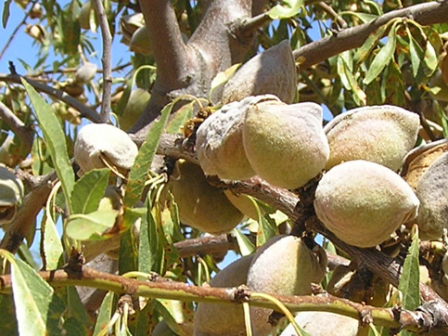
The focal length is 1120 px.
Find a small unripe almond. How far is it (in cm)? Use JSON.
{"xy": [364, 202], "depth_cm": 37.6}
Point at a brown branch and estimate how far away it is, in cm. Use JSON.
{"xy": [49, 277], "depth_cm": 33.2}
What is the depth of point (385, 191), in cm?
37.6
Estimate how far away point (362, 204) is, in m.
0.38
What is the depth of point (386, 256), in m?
0.40
